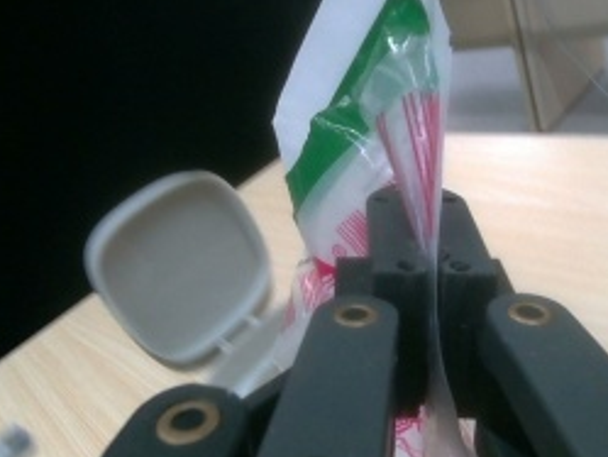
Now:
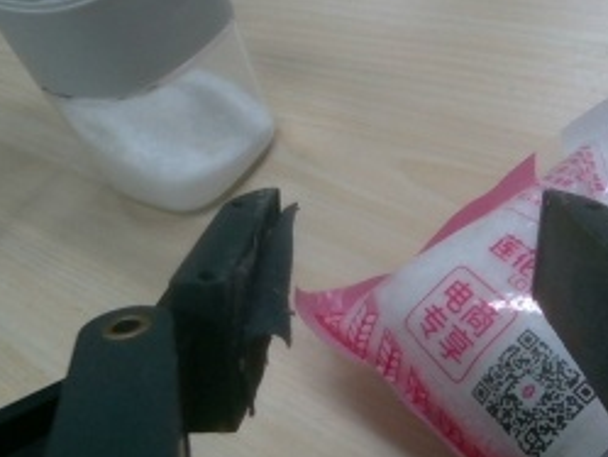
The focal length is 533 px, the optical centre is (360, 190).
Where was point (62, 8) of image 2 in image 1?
hidden
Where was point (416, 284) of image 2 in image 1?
out of view
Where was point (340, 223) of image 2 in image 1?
out of view
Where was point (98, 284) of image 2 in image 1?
out of view
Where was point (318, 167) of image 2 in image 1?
out of view
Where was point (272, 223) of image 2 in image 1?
on the gripper
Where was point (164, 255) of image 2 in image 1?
out of view
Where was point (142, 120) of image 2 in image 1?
out of view
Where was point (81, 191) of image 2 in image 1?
out of view
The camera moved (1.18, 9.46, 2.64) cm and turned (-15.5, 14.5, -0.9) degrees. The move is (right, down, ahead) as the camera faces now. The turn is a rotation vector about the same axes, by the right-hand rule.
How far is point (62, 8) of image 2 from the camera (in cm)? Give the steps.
In image 1: hidden, so can't triangulate
Depth ≈ 16.6 cm
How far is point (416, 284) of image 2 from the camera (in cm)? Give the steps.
In image 1: out of view, so can't triangulate
Depth ≈ 15.0 cm
